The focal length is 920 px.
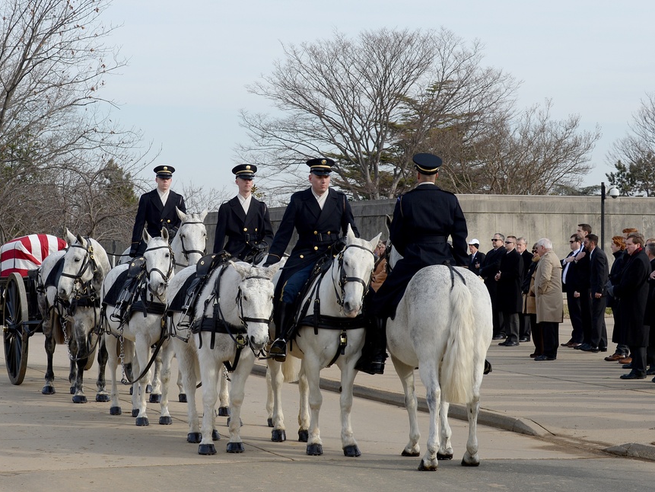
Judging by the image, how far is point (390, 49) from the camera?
44.7m

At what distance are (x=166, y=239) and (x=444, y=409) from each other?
13.6 feet

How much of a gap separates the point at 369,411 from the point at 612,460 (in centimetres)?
369

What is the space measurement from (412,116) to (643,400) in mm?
36061

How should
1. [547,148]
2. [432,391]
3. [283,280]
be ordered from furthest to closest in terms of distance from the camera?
[547,148]
[283,280]
[432,391]

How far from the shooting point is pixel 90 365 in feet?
45.7

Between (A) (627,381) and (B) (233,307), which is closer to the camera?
(B) (233,307)

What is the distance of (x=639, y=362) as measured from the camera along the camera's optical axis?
13454mm

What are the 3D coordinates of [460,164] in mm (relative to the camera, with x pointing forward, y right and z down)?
(45130, 6531, -4012)

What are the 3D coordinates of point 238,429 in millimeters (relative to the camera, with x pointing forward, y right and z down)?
(8644, -837, 1721)

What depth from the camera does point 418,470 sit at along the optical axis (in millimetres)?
7742

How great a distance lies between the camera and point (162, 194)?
12.2 meters

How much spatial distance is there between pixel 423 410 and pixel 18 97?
74.6ft

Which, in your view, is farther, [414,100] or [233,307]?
[414,100]

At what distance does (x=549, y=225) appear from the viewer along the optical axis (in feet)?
86.7

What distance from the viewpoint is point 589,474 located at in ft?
25.1

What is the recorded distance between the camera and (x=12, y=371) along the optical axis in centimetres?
1375

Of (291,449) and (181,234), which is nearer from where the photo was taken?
(291,449)

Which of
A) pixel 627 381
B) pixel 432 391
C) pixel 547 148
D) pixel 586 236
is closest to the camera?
pixel 432 391

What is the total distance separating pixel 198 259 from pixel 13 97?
74.6ft

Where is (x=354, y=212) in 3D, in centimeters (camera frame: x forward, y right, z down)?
(2688, 80, -97)

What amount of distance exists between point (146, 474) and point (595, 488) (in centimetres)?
358

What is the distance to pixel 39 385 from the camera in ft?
44.7
